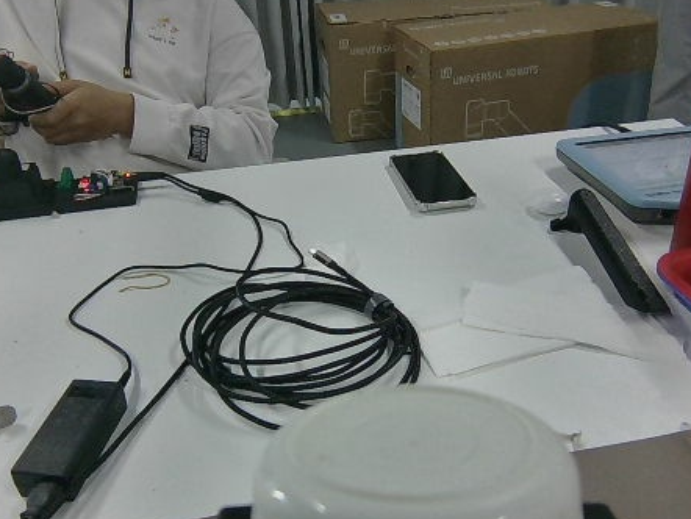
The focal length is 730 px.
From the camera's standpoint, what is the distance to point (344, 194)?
3.166ft

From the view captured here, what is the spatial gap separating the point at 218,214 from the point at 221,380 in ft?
1.104

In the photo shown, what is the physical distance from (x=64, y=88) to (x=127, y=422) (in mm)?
700

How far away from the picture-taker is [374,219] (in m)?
0.902

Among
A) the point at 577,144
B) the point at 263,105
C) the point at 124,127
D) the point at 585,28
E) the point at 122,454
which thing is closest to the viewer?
the point at 122,454

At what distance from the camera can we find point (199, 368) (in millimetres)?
651

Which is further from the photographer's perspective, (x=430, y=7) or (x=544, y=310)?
(x=430, y=7)

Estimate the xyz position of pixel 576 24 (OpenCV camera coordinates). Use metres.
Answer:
(0.823, -0.840, 2.603)

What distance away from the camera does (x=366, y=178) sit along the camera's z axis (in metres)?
1.004

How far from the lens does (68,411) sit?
23.14 inches

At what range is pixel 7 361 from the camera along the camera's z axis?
2.281 feet

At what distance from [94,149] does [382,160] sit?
1.565ft

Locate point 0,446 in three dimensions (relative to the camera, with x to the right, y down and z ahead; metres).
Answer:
(-0.284, 0.154, 0.600)

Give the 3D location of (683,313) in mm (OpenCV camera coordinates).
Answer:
(322, 51, 686)

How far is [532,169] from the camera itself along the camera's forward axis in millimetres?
1006

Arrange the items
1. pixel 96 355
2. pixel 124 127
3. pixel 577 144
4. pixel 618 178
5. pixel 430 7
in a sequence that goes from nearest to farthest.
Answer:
pixel 96 355 < pixel 618 178 < pixel 577 144 < pixel 124 127 < pixel 430 7

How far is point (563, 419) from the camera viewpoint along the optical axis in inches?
23.42

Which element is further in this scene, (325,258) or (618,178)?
(618,178)

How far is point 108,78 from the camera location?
4.015 ft

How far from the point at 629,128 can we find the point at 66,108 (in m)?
0.837

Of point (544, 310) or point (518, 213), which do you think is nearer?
point (544, 310)

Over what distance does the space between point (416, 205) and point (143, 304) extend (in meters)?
0.356

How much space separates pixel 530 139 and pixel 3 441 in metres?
0.813
